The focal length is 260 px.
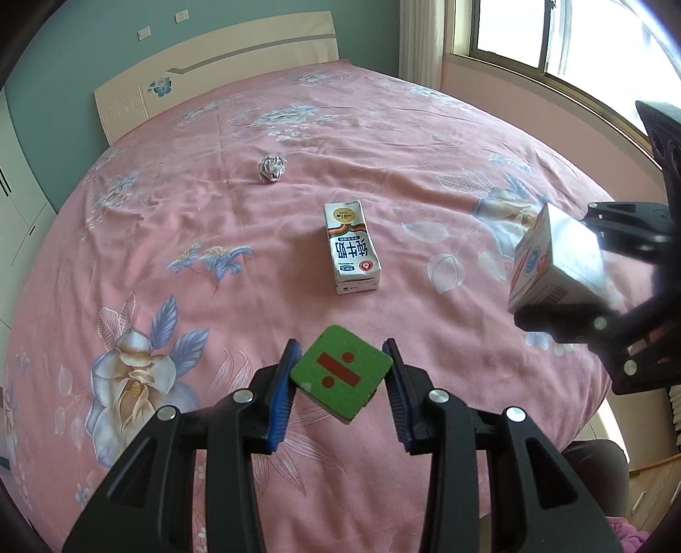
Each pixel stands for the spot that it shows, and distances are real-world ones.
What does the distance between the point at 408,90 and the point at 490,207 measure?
78.7 cm

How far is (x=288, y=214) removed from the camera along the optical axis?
37.4cm

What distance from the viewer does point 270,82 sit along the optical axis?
1.144 m

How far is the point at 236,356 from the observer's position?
24.4 cm

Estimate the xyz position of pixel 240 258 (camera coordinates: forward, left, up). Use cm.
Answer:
(32.6, 13.0, 2.4)

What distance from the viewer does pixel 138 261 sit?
1.118 ft

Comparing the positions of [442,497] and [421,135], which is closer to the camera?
[442,497]

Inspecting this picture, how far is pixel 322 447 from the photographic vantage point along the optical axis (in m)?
0.187

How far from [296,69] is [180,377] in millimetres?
1855

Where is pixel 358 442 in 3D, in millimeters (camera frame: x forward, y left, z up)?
(187, -15, -138)

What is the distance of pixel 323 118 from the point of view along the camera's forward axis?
0.630 meters

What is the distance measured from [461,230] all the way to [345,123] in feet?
1.457

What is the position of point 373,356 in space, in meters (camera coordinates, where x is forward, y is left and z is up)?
(0.094, -0.012, -0.030)

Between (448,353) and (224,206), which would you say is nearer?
(448,353)

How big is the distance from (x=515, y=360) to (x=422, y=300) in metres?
0.121

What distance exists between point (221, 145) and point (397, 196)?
0.516 m

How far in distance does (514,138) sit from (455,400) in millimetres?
773

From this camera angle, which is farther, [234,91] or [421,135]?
[234,91]

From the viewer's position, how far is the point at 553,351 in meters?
0.210

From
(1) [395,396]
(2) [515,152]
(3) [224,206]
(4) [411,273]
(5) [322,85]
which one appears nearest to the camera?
(1) [395,396]

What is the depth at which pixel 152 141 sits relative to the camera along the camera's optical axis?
32.30 inches

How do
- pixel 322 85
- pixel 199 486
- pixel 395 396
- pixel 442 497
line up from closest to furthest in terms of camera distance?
pixel 442 497, pixel 395 396, pixel 199 486, pixel 322 85

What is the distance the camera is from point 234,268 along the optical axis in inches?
12.45
